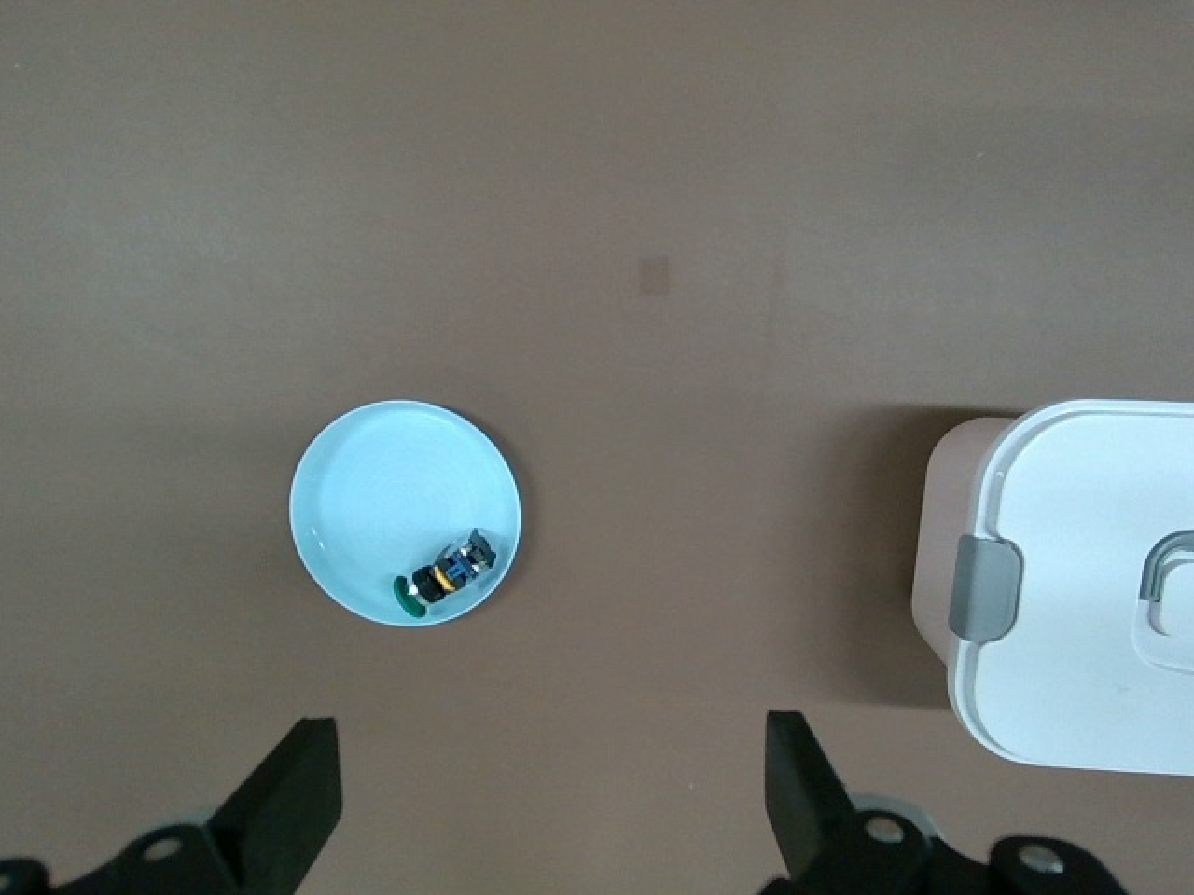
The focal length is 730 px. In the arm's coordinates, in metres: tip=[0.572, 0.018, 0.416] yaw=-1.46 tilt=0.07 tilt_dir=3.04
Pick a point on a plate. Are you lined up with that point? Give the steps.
Plate: pixel (400, 476)
Where the gripper would land: (598, 449)
Gap right in the image ≈ -0.161 m
Gap up in the image ≈ -0.018 m
Image right, in the arm's axes = (cos(yaw), sin(yaw)) = (cos(-1.46), sin(-1.46)) = (0.111, -0.994)
Image up, in the arm's axes = (-sin(yaw), cos(yaw)) = (0.994, 0.111)
Move = gap right * image right + gap up * image up = -0.161 * (0.111, -0.994) + (-0.018) * (0.994, 0.111) = (-0.036, 0.158) m
New position = tip + move = (0.572, 0.018) + (-0.036, 0.158) = (0.536, 0.176) m
Length of the move = sqrt((-0.036)^2 + 0.158^2) = 0.162 m
Lined up (within 0.02 m)? 0.162 >= 0.02, so no
